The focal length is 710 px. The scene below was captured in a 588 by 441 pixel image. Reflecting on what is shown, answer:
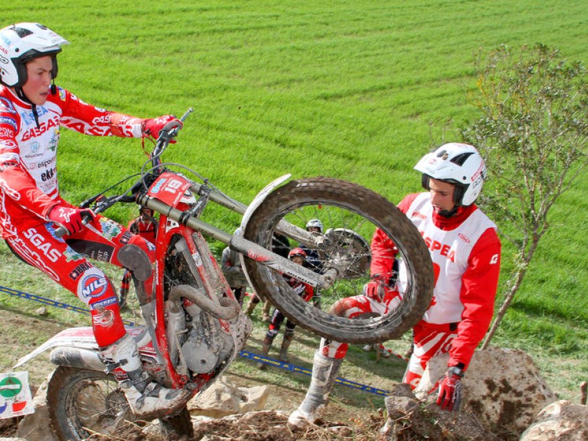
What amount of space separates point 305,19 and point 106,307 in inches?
806

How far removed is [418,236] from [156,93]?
43.0 feet

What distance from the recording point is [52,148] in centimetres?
517

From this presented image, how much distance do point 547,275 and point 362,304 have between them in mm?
5877

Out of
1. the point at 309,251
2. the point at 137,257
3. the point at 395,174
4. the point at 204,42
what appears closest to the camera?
the point at 137,257

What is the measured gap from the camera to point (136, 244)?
15.5 feet

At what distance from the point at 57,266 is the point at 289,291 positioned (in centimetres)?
155

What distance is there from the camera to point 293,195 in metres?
4.27

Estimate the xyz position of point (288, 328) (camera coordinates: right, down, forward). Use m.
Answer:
(-0.06, 1.13, 7.48)

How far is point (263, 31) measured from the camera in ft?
72.9

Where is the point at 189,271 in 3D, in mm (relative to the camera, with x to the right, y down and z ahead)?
(-691, 338, 4718)

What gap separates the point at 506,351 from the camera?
5.29 metres

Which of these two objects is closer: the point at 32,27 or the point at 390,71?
the point at 32,27

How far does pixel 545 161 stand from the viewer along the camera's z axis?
7123mm

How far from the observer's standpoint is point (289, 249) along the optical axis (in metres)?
5.51

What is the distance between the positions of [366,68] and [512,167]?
1364 centimetres

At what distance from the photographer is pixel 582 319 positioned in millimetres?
9181

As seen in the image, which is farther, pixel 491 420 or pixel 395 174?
pixel 395 174

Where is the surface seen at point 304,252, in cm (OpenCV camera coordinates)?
(8, 25, 570)

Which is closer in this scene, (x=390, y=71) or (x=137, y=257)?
(x=137, y=257)

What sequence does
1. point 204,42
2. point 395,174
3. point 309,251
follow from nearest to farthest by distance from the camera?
point 309,251 → point 395,174 → point 204,42

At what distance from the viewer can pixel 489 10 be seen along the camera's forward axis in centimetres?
2662

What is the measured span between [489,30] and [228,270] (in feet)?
65.3
